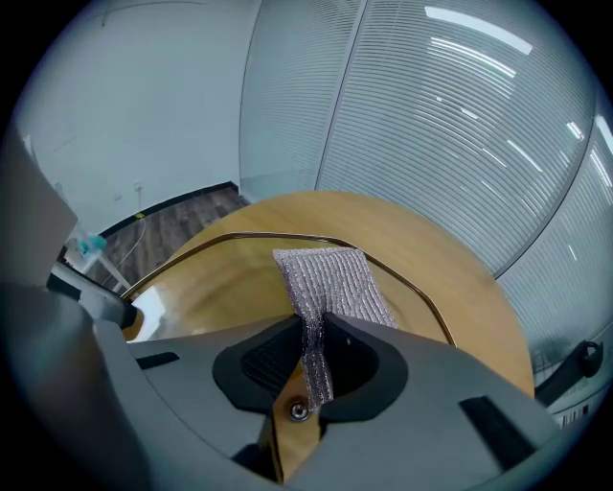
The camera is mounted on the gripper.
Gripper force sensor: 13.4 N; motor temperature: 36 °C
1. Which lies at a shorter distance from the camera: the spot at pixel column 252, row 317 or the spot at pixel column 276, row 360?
the spot at pixel column 276, row 360
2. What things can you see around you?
I can see my gripper holding a cloth, a round wooden table with a metal-rimmed tray or mat on it, a white wall, a wood-look floor and glass panels with blinds.
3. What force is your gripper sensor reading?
My gripper force sensor is reading 13.4 N.
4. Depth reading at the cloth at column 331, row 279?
approx. 4.6 in
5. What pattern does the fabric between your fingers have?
It has a ribbed pattern of parallel lines with a slightly sparkly look.
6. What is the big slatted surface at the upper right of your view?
It is a glass partition with horizontal blinds.
